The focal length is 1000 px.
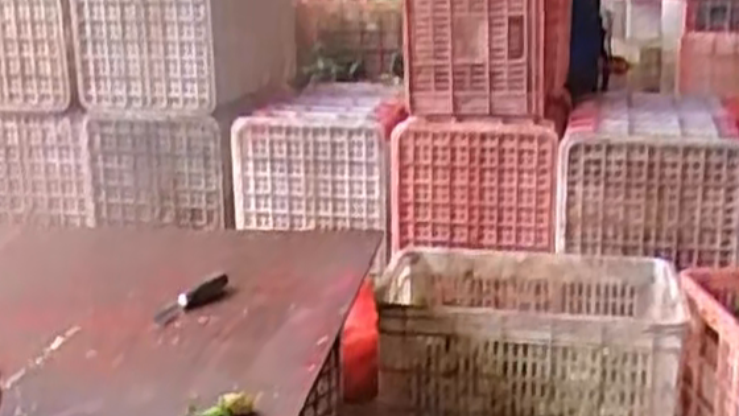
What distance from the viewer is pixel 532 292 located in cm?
183.8

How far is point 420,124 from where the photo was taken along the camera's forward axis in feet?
6.039

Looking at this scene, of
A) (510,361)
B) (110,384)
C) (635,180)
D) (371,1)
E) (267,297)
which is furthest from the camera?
(371,1)

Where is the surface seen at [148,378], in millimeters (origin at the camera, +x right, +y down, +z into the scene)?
(-268, 206, 1203)

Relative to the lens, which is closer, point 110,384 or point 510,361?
point 110,384

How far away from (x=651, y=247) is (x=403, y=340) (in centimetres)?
50.4

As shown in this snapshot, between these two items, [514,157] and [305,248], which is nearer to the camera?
[305,248]

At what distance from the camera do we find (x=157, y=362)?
1.237m

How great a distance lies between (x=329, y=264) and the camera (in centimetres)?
143.2

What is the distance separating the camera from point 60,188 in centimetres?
225.5

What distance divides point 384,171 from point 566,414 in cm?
56.8

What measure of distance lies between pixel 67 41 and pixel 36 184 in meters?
0.347

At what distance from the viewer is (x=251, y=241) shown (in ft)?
5.312

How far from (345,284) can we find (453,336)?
12.20 inches

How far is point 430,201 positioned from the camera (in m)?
1.900

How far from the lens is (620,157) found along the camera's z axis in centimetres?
174.3

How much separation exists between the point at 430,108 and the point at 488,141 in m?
0.123

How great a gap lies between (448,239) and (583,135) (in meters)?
0.331

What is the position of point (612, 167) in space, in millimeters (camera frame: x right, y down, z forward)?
(423, -71, 1757)

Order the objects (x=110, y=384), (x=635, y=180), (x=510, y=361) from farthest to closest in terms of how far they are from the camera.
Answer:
(x=635, y=180)
(x=510, y=361)
(x=110, y=384)

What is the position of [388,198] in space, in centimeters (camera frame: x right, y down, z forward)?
(3.6, -1.8, 190.9)

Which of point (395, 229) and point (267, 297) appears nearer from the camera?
point (267, 297)

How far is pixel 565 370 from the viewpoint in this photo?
5.204 feet
